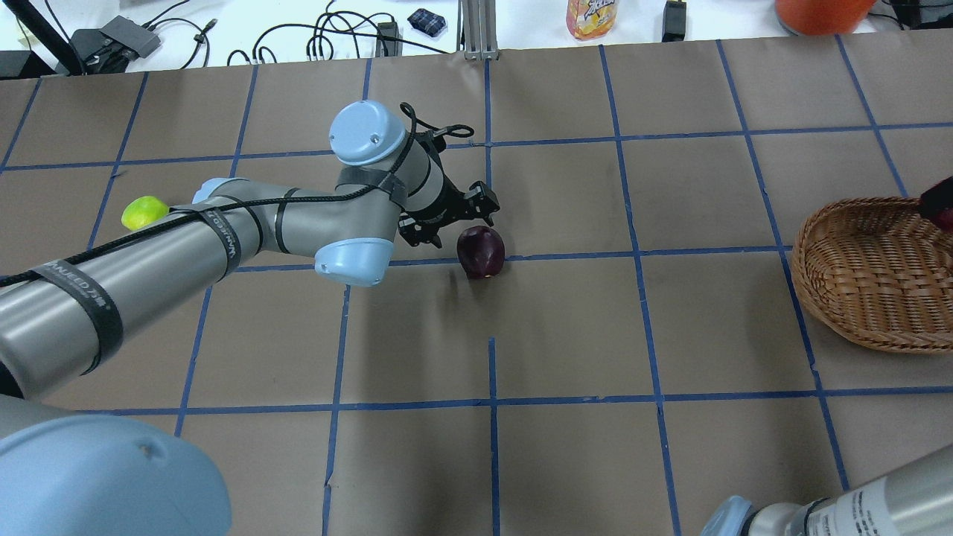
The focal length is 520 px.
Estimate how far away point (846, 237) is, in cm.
84.1
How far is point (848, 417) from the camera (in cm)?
75.0
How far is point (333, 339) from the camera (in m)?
0.84
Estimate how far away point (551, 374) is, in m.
0.80
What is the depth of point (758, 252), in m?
0.86
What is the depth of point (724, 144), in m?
0.95
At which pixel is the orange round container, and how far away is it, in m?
(799, 17), 1.113 m
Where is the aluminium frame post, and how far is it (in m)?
(480, 41), 1.026 m
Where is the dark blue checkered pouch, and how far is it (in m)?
(424, 21), 1.211 m
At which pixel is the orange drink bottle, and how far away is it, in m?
(584, 19), 1.148 m
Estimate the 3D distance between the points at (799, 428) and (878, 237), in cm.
34.7
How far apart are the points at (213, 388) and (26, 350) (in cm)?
53.8
